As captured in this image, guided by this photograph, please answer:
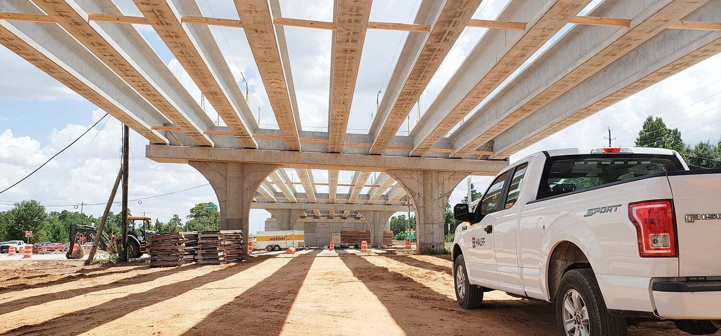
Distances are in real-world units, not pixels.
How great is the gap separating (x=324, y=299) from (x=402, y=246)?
56.6 m

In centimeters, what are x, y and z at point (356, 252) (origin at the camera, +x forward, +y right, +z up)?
(3722, -27, -631)

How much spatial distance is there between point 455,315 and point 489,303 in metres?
1.22

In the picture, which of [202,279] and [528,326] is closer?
[528,326]

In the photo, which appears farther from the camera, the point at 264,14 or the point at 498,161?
the point at 498,161

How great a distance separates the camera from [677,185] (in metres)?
3.43

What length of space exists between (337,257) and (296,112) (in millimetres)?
10512

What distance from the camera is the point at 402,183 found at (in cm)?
2712

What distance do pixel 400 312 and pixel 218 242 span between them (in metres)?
15.8

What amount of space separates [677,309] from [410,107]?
1307cm

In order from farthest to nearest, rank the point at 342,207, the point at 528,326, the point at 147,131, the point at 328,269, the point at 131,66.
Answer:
the point at 342,207 > the point at 147,131 > the point at 328,269 > the point at 131,66 > the point at 528,326

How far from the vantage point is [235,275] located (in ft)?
51.7

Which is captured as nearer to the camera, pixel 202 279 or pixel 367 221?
pixel 202 279

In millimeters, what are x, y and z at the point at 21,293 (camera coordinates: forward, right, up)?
(11727, -7941, -2947)

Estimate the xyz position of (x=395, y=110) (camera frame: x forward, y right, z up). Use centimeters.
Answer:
(1645, 115, 191)

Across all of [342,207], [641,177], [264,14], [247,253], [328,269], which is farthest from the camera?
[342,207]

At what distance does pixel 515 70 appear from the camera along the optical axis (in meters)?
12.3

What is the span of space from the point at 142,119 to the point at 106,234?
55.2ft

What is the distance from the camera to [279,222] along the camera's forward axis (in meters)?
56.9

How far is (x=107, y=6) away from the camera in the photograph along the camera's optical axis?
10.6 m

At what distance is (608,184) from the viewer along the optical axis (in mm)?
3928

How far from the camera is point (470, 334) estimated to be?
576 cm

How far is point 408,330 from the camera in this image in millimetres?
6129
